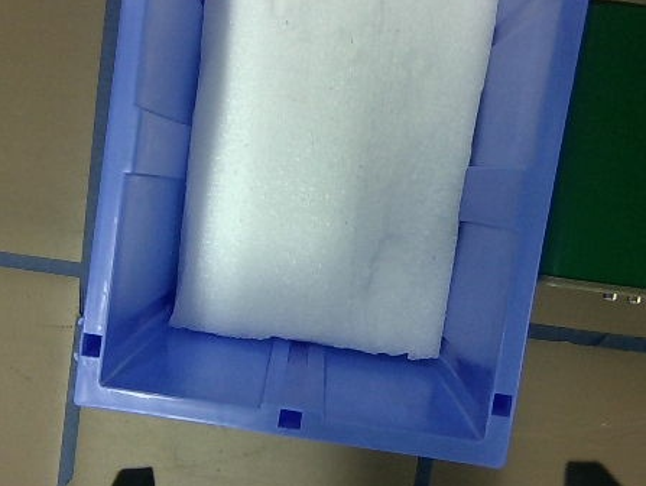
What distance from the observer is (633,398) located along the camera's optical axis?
45.3cm

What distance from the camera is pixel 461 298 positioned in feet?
1.259

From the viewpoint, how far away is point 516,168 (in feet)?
1.056

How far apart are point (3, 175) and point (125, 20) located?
192 millimetres

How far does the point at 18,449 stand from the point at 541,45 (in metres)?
0.408

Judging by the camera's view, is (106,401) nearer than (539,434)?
Yes

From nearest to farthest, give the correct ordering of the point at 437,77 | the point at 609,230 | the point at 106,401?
the point at 106,401
the point at 609,230
the point at 437,77

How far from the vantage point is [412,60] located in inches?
15.75

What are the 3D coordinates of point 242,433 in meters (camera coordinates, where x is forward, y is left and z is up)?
(0.450, 0.055, -0.128)

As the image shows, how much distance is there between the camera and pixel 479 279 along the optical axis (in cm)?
35.7

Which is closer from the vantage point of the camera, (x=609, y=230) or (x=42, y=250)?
(x=609, y=230)

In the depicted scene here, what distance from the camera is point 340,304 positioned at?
0.409 m

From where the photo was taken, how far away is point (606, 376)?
452 mm

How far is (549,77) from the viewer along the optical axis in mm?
299

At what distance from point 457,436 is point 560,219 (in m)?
0.134

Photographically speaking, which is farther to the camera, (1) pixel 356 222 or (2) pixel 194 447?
(2) pixel 194 447

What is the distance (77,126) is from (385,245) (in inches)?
8.39

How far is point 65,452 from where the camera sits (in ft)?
1.472

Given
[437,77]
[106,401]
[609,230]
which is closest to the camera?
[106,401]

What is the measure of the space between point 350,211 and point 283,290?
0.062 metres

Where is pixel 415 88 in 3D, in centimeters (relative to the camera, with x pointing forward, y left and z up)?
(40.1, -5.5, 9.2)

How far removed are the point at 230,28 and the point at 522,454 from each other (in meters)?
0.335

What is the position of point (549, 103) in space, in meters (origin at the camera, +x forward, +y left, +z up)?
(0.299, -0.100, 0.062)
